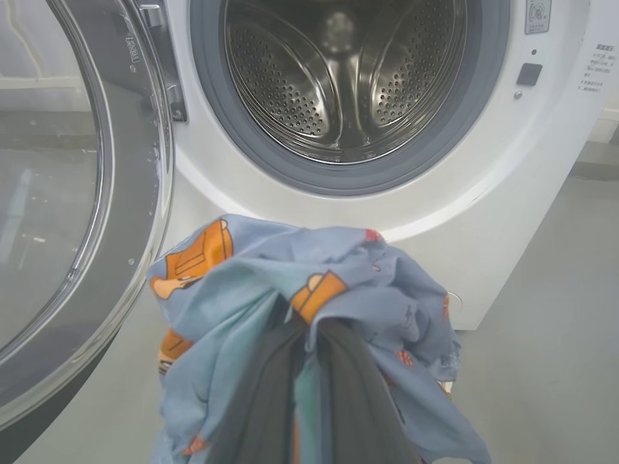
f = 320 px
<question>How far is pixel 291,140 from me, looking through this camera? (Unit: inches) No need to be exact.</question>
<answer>Around 17 inches.</answer>
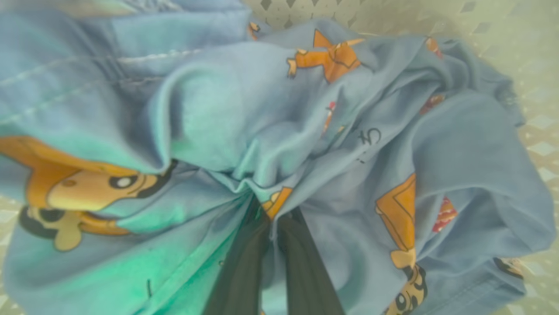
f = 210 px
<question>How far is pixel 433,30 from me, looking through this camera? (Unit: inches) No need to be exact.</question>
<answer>Around 5 inches.</answer>
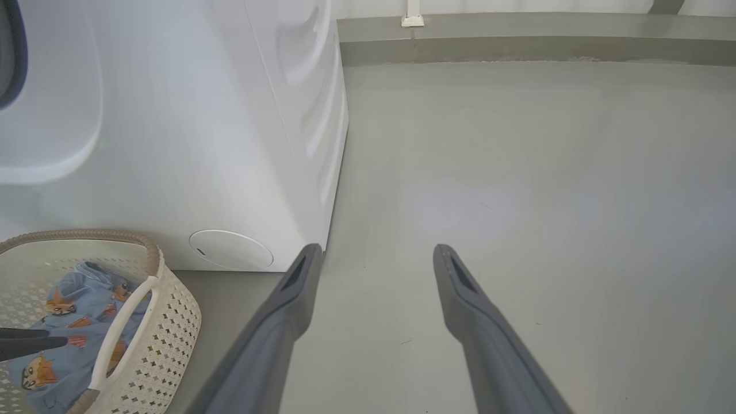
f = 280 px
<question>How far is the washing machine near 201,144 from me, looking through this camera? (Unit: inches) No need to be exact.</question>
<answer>Around 9 inches.</answer>
